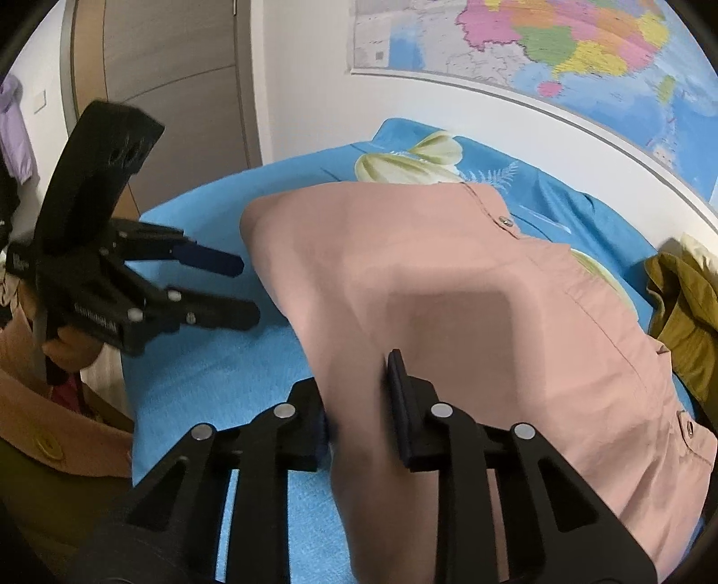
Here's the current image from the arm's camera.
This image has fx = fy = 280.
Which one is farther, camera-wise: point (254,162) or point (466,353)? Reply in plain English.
Ranking point (254,162) and point (466,353) by depth, the farther comes out as point (254,162).
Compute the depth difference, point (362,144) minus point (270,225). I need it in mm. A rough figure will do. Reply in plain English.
From the camera, point (362,144) is more distant than point (270,225) by 275 mm.
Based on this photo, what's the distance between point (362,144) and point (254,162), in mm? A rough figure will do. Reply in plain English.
As the crow flies, point (362,144) to point (254,162) is 883 mm.
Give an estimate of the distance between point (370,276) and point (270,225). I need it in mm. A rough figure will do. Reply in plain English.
The Euclidean distance from point (370,276) to point (270,225) measures 82 mm.
